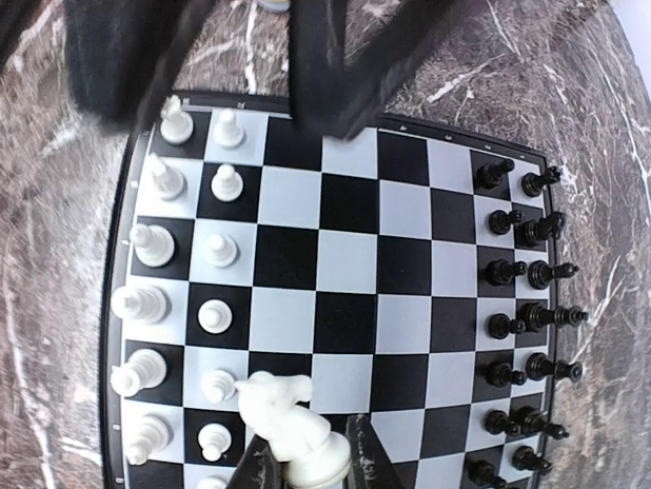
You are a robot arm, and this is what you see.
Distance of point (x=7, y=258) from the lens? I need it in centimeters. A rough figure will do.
That's 16 cm.
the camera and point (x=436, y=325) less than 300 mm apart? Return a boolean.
true
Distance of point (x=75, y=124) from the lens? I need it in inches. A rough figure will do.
Point (x=75, y=124) sits about 7 in away.
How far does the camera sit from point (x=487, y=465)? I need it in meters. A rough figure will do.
About 0.18 m from the camera.
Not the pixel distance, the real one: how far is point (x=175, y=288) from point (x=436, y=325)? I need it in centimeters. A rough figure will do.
roughly 14 cm
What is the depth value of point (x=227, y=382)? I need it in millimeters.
About 159 mm from the camera.
